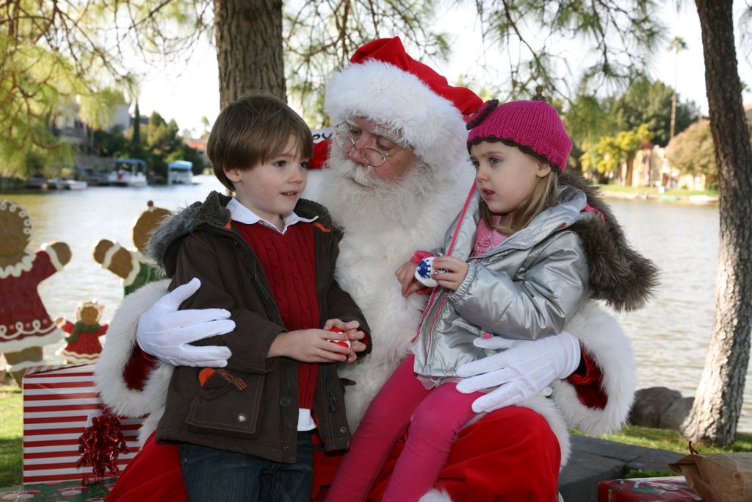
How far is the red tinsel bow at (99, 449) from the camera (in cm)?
254.9
